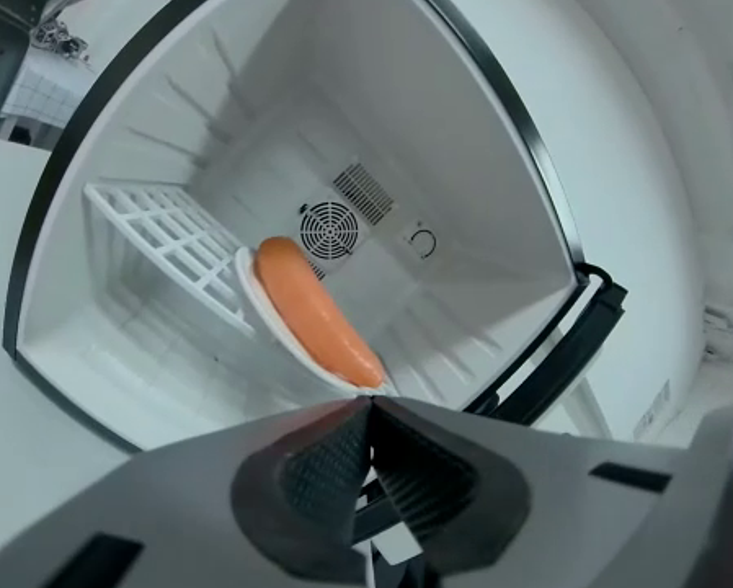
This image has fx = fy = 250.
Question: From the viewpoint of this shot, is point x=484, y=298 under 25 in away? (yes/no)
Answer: Yes.

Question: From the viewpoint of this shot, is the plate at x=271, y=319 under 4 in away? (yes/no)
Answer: No.

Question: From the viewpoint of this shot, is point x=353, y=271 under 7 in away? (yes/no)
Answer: No.

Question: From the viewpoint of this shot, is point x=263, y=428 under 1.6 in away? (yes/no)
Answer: No.

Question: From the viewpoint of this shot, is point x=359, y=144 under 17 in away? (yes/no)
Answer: Yes.

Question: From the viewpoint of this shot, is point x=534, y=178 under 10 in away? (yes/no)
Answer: Yes.

